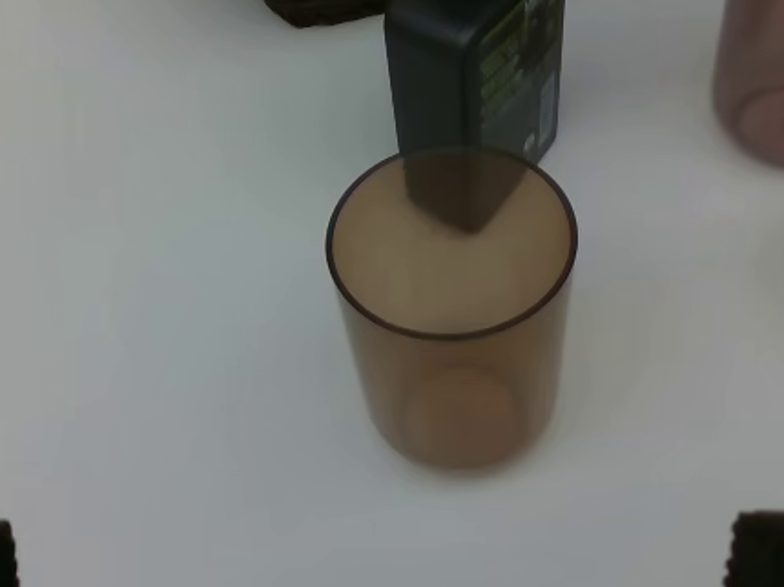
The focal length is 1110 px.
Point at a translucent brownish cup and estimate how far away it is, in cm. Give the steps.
Pixel: (449, 241)
Edge pixels: (452, 150), (452, 467)
Size in pixels = 467 - 150 = 317 px
Real size ≈ 10.4 cm
Distance from the camera = focal length · real size / size in pixels = 1110 · 10.4 / 317 = 36.4 cm
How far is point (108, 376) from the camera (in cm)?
42.2
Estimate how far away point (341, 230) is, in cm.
33.7
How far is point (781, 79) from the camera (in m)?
0.404
